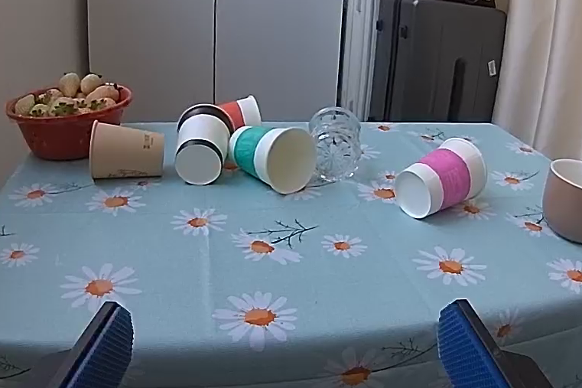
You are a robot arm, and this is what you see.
Q: Suppose the teal-banded cup at 279,158 is dragged straight away from the tan paper cup at 122,151. Which way does it move in the camera's view, right or left?
[A] left
[B] right
A: [B]
Q: If x increases rightward in the image, is the image x of the teal-banded cup at 279,158 minus the image x of the tan paper cup at 122,151 negative or positive?
[A] negative
[B] positive
A: [B]
